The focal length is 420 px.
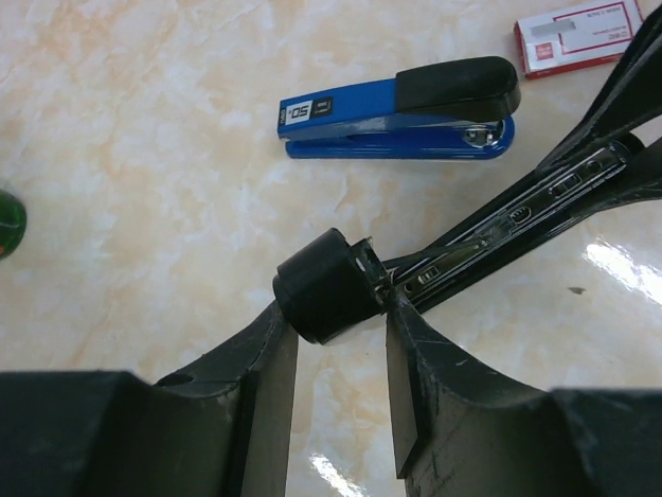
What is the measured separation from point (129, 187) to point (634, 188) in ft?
1.06

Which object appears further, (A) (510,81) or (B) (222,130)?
(B) (222,130)

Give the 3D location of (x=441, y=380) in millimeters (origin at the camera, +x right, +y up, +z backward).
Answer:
(19, -23, -71)

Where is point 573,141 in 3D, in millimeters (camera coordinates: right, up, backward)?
(102, 45, -171)

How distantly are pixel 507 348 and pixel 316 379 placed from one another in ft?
0.40

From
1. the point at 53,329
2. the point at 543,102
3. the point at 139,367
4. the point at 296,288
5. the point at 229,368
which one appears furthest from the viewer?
the point at 53,329

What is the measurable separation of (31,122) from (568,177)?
411mm

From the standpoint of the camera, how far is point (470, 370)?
0.08 meters

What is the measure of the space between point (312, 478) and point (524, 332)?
0.16 m

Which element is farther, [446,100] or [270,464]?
[446,100]

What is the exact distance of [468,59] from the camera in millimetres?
217

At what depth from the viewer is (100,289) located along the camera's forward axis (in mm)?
313

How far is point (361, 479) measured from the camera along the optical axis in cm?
25.1

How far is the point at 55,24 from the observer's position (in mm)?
370

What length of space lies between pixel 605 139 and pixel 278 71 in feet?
0.76

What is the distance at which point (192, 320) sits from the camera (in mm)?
293

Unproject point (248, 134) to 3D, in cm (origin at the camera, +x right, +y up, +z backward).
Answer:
(-6.2, 8.5, -31.0)

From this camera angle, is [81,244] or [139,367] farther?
[81,244]

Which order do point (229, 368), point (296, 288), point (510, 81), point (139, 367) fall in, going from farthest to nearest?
point (139, 367) → point (510, 81) → point (296, 288) → point (229, 368)

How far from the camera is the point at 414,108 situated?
22.6 centimetres

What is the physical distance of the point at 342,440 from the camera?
25.8 centimetres

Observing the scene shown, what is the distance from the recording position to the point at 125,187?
0.32 metres

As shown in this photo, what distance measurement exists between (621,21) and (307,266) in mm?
272
